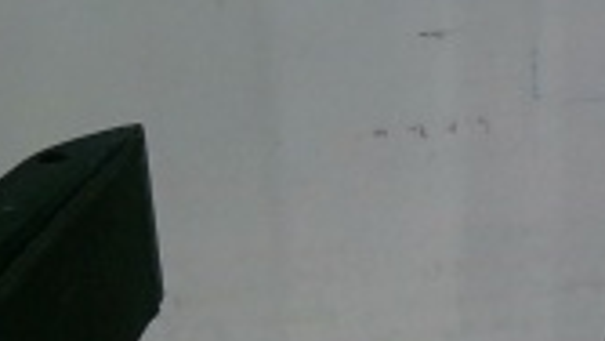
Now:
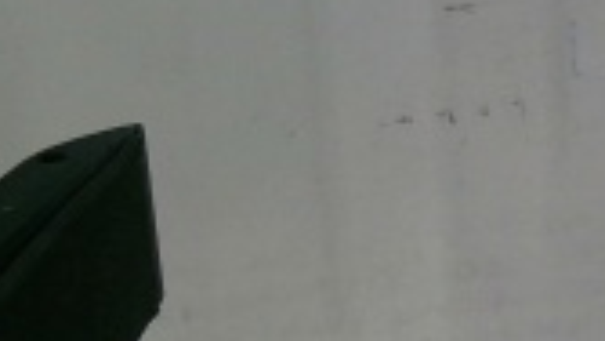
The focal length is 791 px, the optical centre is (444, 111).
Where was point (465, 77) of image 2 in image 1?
[436, 97]
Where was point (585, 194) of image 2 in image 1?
[541, 204]
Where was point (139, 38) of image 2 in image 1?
[140, 51]
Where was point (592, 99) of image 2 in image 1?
[549, 120]
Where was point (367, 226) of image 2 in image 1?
[344, 227]
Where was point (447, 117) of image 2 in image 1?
[419, 132]
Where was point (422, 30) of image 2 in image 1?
[398, 53]
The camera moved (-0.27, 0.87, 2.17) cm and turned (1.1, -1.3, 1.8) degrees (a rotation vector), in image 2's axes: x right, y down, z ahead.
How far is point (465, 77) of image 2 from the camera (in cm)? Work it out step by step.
In image 1: (436, 97)
Lens distortion: small
Corrected for the turn = (436, 97) rotated by (-1.1, 1.3, -1.8) degrees = (454, 112)
Parallax in y = 112 - 77 = 35 px
Pixels from centre = 112 - 111 = 1 px
Depth = (focal length * move down - pixels from centre * move ahead) / parallax = (791 * 0.87 - 1 * 2.17) / 35 = (688.17 - 2.17) / 35 = 686 / 35 = 19.6 cm
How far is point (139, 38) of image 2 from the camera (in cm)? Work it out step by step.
In image 1: (140, 51)
Lens distortion: small
Corrected for the turn = (140, 51) rotated by (-1.1, 1.3, -1.8) degrees = (159, 76)
Parallax in y = 76 - 38 = 38 px
Pixels from centre = 76 - 111 = -35 px
Depth = (focal length * move down - pixels from centre * move ahead) / parallax = (791 * 0.87 - (-35) * 2.17) / 38 = (688.17 - (-75.95)) / 38 = 764.12 / 38 = 20.1 cm
